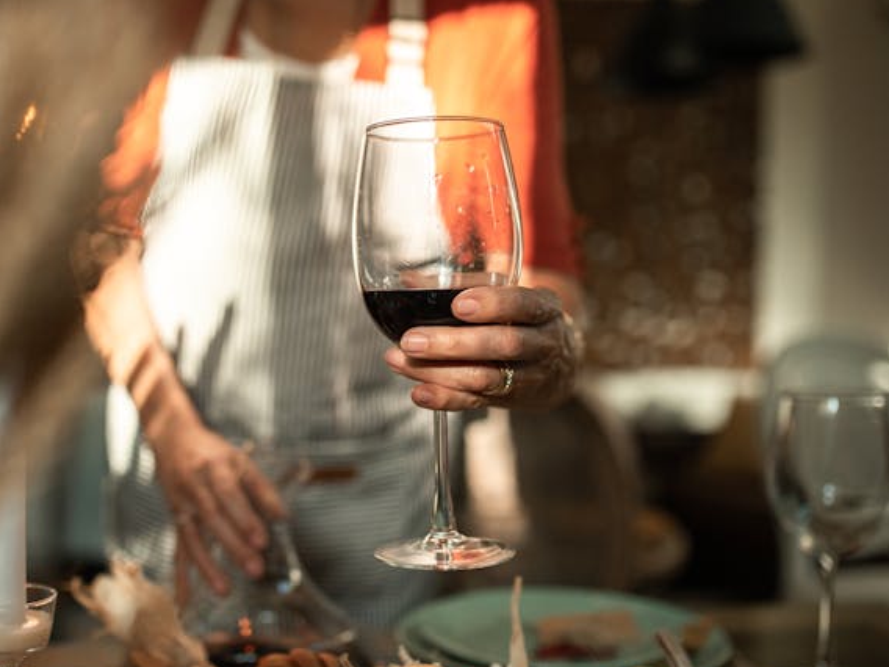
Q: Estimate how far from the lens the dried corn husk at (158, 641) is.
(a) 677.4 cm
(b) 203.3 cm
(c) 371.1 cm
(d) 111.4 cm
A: (d) 111.4 cm
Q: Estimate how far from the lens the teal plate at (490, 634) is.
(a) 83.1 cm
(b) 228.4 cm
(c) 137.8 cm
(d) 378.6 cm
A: (c) 137.8 cm
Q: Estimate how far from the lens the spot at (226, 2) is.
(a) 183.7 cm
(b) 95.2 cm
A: (a) 183.7 cm
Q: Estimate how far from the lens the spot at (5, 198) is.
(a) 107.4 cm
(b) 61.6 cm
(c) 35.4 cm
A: (b) 61.6 cm
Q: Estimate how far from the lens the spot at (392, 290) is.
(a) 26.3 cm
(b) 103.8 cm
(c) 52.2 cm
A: (b) 103.8 cm
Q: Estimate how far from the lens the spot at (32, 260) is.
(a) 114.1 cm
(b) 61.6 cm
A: (b) 61.6 cm
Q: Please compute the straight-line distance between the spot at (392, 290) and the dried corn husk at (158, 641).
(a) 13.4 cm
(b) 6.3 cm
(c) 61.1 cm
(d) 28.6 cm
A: (d) 28.6 cm
